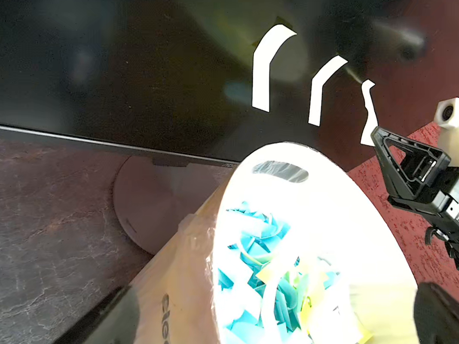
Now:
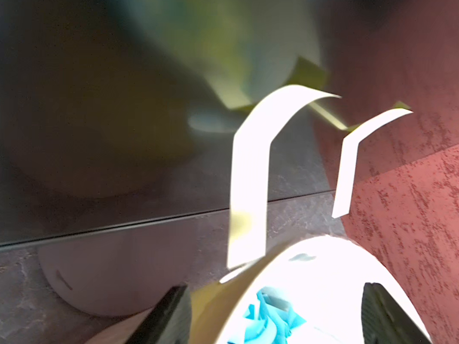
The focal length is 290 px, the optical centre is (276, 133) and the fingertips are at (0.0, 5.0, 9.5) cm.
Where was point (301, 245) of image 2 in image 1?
[278, 149]
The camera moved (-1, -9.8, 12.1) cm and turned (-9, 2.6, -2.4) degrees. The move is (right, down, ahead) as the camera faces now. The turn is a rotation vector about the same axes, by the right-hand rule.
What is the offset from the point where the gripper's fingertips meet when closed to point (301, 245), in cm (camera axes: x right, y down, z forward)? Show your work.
Match in image 1: (278, 149)
Lens distortion: small
With the camera's turn undone = (278, 149) rotated by (9, -2.6, 2.4) degrees = (265, 103)
Shift in y = 103 - 245 = -142 px
Pixels from centre = 103 - 133 = -30 px
Depth = (focal length · move down - pixels from centre · move ahead) / shift = (290 · (-9.8) - (-30) · 12.1) / (-142) = (-2842 - (-363)) / (-142) = -2479 / (-142) = 17.5 cm
Right of the camera ≈ 1.5 cm
Down from the camera ≈ 6.3 cm
From the fingertips = (right, down, depth) - fingertips = (1.5, 6.3, 17.5) - (0.0, 5.0, 9.5) = (1.5, 1.3, 8.0) cm
If I closed now, would that point be between the fingertips? no
